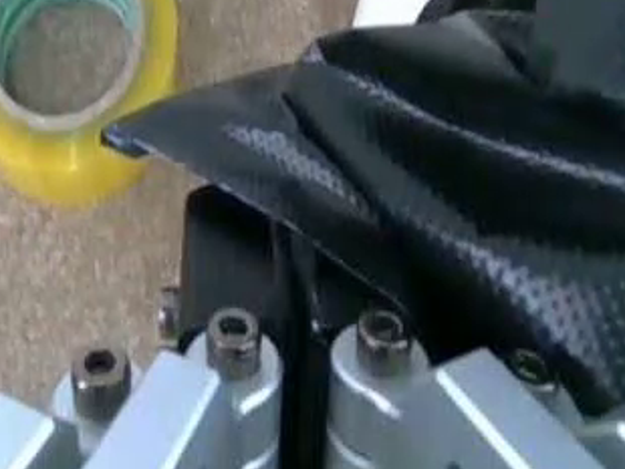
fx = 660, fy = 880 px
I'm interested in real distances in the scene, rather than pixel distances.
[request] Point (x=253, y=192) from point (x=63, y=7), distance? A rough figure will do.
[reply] 27 cm.
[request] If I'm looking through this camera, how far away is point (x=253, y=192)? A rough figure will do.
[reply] 11 cm.
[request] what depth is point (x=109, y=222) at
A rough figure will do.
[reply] 33 cm.
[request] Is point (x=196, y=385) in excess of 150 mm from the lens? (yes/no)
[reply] No.
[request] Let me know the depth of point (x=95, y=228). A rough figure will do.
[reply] 33 cm.
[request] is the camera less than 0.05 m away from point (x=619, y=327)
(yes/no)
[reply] No.
